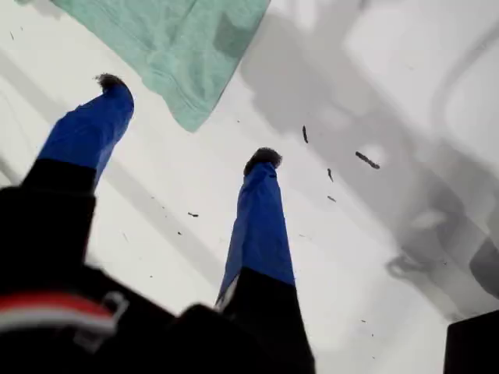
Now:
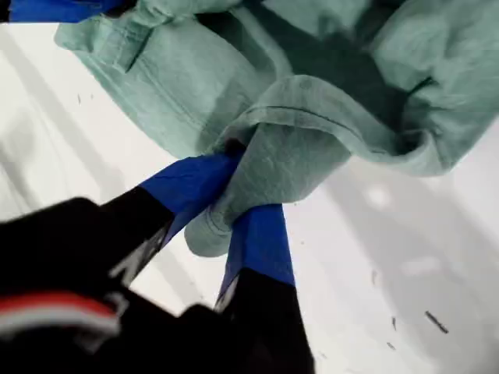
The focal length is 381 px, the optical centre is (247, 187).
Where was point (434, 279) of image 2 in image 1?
[352, 114]
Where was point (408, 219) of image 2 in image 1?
[311, 49]
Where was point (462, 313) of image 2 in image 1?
[388, 146]
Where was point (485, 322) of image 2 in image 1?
[412, 148]
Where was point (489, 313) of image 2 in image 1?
[413, 136]
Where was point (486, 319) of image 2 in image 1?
[413, 144]
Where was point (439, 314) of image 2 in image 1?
[366, 155]
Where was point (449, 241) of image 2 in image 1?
[355, 60]
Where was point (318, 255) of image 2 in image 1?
[240, 127]
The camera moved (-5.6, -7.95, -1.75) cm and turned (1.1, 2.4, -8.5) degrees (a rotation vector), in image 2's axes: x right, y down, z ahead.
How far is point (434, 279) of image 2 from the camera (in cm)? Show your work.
Match in image 1: (352, 114)
Lens distortion: small
With the camera's turn undone = (352, 114) rotated by (-1.1, -2.4, 8.5) degrees = (344, 137)
Disparity in y = 137 − 279 = -142 px
Pixels from centre = 137 − 187 = -50 px
Depth = (focal length × move down − pixels from centre × move ahead) / disparity = (381 × (-7.95) − (-50) × (-1.75)) / (-142) = (-3028.95 − 87.5) / (-142) = -3116.45 / (-142) = 21.9 cm
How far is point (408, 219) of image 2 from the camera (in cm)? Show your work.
Match in image 1: (311, 49)
Lens distortion: small
With the camera's turn undone = (311, 49) rotated by (-1.1, -2.4, 8.5) degrees = (313, 68)
Disparity in y = 68 − 219 = -151 px
Pixels from centre = 68 − 187 = -119 px
Depth = (focal length × move down − pixels from centre × move ahead) / disparity = (381 × (-7.95) − (-119) × (-1.75)) / (-151) = (-3028.95 − 208.25) / (-151) = -3237.2 / (-151) = 21.4 cm
